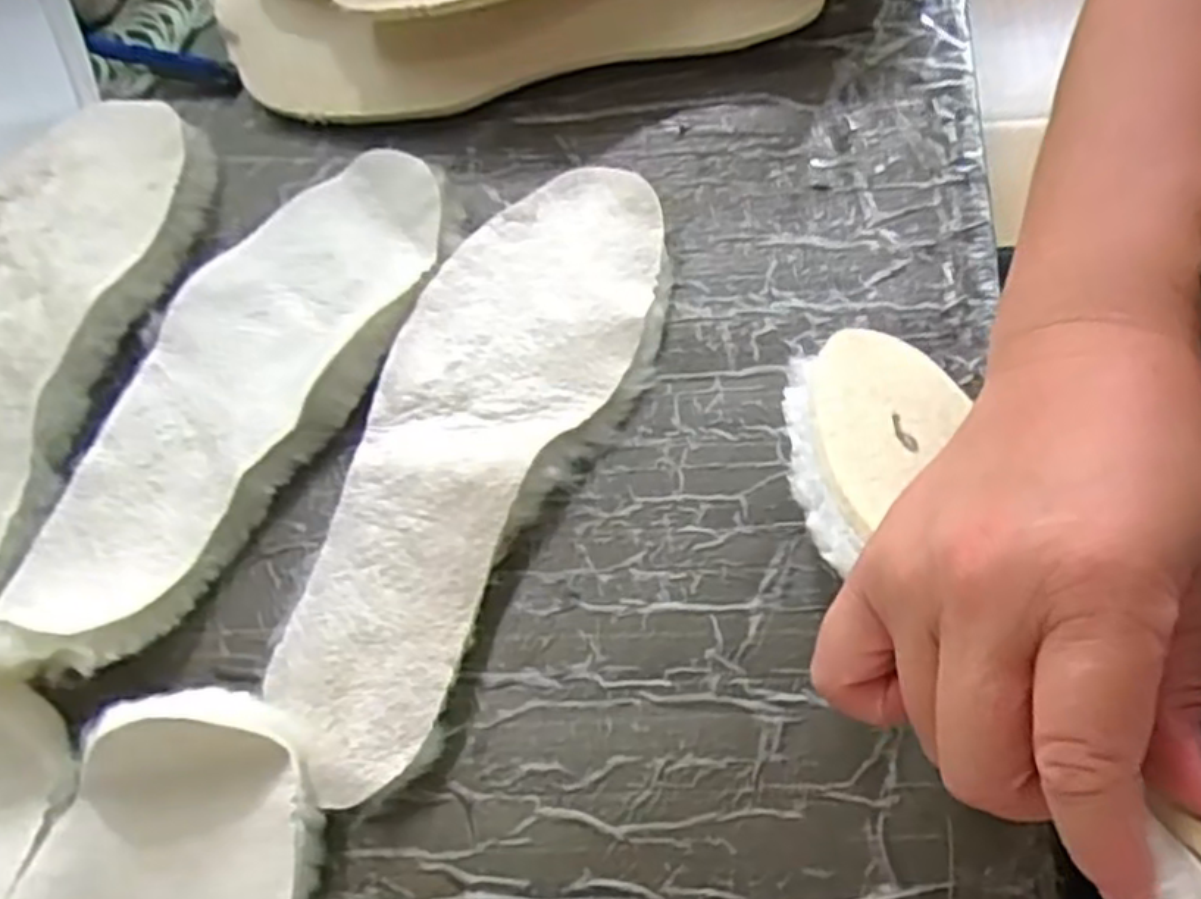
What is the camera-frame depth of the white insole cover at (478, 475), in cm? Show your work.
Edges: (650, 183), (309, 783)
Physical size across the line of sight ≈ 26.8 cm
Apparent size = √((650 − 309)² + (783 − 183)²) = 690 px
Focal length ≈ 960 px
Distance from the camera = focal length × physical size ÷ apparent size = 960 × 26.8 ÷ 690 = 37.3 cm
